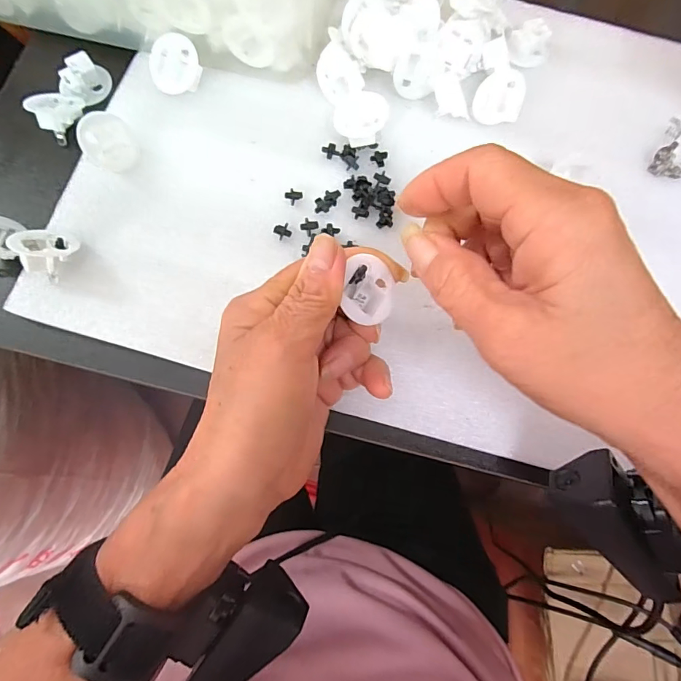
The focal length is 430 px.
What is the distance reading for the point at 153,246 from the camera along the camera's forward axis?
256mm

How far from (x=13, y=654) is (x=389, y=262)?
0.225m

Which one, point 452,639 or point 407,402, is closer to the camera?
point 407,402

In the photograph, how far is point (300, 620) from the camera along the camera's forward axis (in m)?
0.198

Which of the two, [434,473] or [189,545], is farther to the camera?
[434,473]

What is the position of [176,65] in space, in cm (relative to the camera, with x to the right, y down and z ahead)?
(-10.2, -17.1, 26.9)

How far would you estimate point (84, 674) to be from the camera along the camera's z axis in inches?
6.59

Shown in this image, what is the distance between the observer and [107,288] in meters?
0.249

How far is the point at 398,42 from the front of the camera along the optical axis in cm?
26.6

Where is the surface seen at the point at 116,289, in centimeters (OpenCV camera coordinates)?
(-12.9, -2.9, 24.9)

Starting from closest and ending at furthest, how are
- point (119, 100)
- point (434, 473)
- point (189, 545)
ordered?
point (189, 545)
point (119, 100)
point (434, 473)

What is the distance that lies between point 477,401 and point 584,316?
114mm

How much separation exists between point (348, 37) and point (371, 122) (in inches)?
2.42

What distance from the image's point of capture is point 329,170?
27.1 cm

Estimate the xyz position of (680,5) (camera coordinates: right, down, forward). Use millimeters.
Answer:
(293, -289, 372)

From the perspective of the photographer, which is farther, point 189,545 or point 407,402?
point 407,402

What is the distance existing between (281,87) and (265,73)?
0.043ft

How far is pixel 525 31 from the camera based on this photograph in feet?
0.966

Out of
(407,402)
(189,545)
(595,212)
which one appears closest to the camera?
(595,212)

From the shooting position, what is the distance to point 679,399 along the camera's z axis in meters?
0.132

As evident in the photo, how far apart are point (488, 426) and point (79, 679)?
21.3 cm

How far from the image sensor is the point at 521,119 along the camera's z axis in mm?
285

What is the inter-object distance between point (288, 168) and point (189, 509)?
0.668 feet
